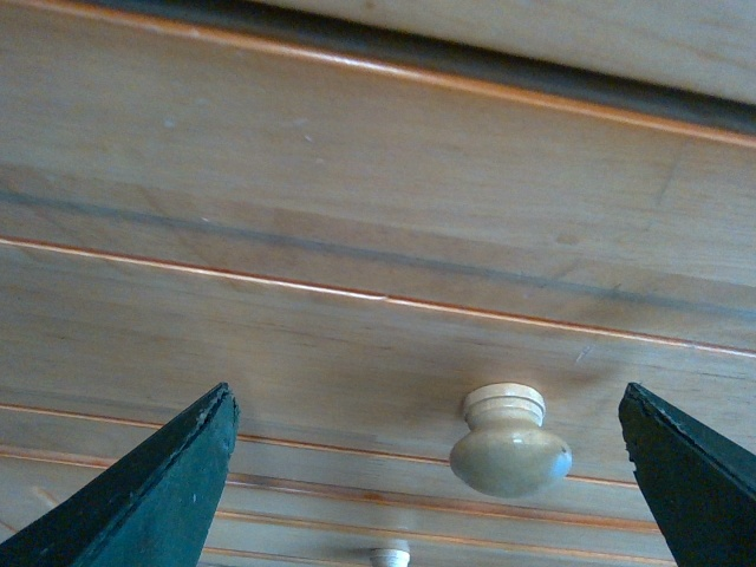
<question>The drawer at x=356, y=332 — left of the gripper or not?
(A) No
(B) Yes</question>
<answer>(B) Yes</answer>
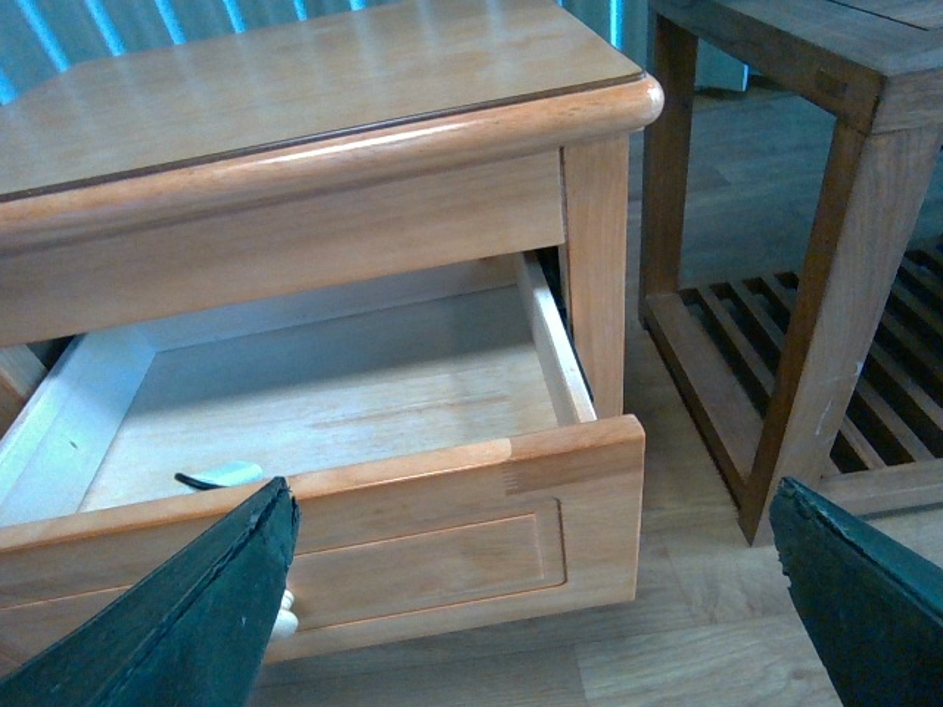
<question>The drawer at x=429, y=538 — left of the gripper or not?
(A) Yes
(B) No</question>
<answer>(A) Yes</answer>
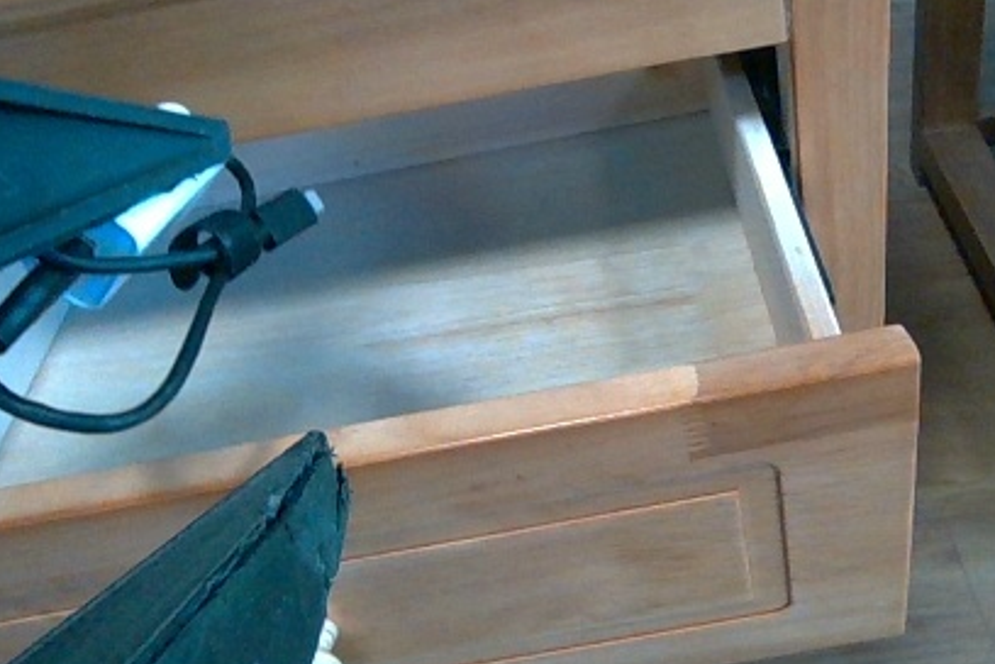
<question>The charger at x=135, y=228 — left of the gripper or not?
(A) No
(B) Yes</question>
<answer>(B) Yes</answer>
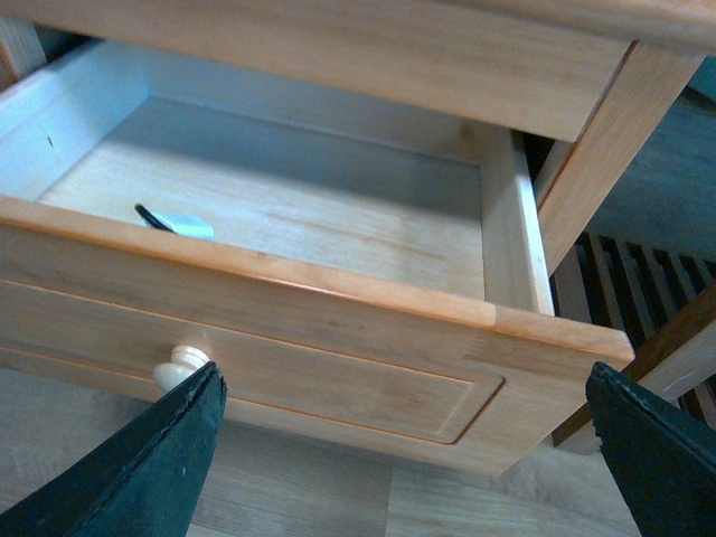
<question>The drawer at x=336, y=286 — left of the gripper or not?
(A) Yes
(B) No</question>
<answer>(A) Yes</answer>
